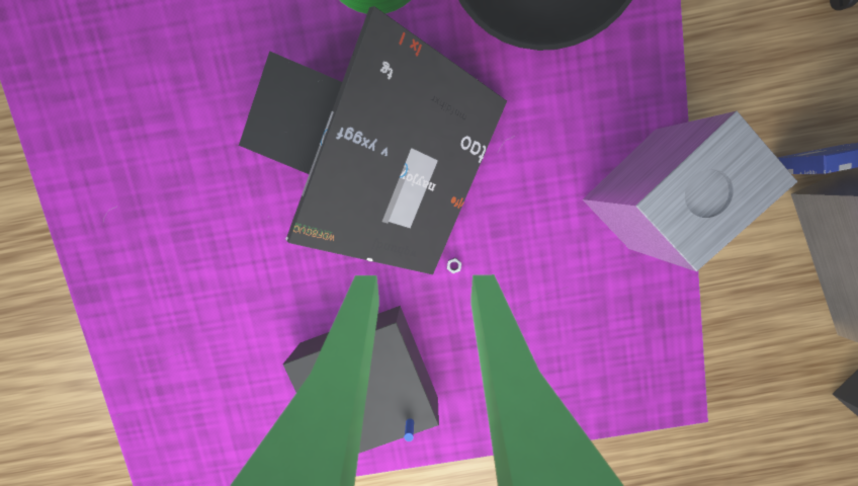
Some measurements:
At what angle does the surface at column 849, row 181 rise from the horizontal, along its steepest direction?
Approx. 90 degrees.

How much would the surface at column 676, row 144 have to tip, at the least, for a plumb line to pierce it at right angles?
Approx. 90 degrees.

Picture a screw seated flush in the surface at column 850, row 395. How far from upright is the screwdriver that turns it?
Approx. 90 degrees.

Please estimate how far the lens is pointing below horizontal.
Approx. 81 degrees.

